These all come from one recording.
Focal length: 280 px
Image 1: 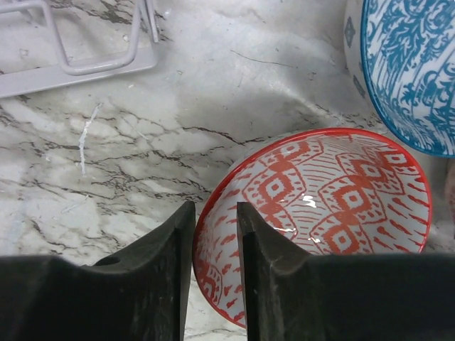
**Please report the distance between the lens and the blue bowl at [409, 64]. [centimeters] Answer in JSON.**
{"estimate_cm": 14.8}

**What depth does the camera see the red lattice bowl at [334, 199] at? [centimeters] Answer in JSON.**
{"estimate_cm": 16.8}

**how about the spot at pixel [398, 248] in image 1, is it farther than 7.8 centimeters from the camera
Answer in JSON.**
{"estimate": true}

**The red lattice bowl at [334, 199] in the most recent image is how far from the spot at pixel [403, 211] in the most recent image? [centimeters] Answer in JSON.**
{"estimate_cm": 3.6}

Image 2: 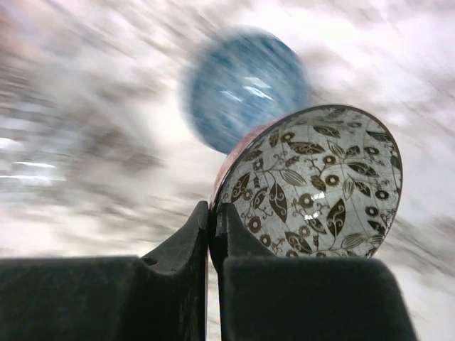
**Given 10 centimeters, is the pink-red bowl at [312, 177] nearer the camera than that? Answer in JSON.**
{"estimate": false}

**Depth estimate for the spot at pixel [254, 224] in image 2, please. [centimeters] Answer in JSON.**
{"estimate_cm": 17.4}

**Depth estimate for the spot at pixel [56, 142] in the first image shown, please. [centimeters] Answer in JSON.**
{"estimate_cm": 15.0}

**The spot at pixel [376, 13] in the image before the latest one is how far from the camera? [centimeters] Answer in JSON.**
{"estimate_cm": 13.8}

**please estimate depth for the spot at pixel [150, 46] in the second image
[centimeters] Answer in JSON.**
{"estimate_cm": 37.2}

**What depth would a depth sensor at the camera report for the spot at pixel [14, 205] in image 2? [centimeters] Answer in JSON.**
{"estimate_cm": 45.4}

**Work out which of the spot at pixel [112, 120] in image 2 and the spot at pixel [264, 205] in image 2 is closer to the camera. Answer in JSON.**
{"estimate": "spot at pixel [264, 205] in image 2"}

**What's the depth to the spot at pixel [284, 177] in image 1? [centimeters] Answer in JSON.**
{"estimate_cm": 16.5}

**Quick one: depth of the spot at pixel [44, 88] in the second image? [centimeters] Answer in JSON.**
{"estimate_cm": 42.4}

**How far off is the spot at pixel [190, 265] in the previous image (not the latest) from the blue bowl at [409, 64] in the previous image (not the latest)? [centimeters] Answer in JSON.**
{"estimate_cm": 15.3}

